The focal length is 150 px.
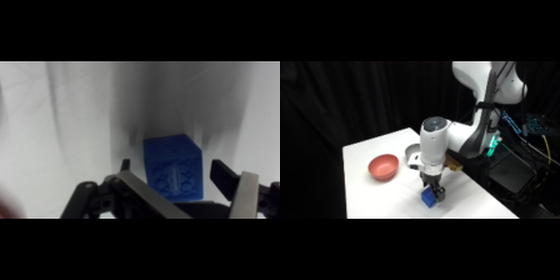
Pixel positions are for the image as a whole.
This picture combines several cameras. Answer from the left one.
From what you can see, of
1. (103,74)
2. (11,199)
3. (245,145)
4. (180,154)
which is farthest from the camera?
(11,199)

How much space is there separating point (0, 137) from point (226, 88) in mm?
271

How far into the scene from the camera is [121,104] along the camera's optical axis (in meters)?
0.17

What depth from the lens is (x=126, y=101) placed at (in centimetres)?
17.0

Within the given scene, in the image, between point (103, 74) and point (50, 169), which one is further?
point (50, 169)

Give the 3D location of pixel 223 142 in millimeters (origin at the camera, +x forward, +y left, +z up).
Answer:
(182, -100, -1)

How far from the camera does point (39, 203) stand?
0.702 ft

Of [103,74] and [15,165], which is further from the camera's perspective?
[15,165]

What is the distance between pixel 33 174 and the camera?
20.0cm

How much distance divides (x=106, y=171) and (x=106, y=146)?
0.114ft

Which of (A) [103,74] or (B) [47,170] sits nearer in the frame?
(A) [103,74]

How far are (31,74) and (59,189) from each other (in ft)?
0.48

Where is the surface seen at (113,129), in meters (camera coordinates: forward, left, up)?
(0.180, 0.033, 0.015)

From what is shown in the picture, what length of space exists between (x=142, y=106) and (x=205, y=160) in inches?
4.04

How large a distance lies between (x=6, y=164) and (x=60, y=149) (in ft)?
0.25

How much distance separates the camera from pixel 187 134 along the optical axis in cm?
18.0

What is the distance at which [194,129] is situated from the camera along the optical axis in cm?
17.8

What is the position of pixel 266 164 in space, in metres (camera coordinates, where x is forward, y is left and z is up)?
(0.189, -0.158, -0.028)

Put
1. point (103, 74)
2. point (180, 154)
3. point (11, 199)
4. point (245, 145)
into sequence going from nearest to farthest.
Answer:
point (180, 154) < point (103, 74) < point (245, 145) < point (11, 199)

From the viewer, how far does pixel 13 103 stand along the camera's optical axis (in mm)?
173

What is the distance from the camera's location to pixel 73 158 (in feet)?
0.63

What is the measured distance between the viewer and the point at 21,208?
0.22 meters

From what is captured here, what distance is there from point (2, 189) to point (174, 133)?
0.799ft
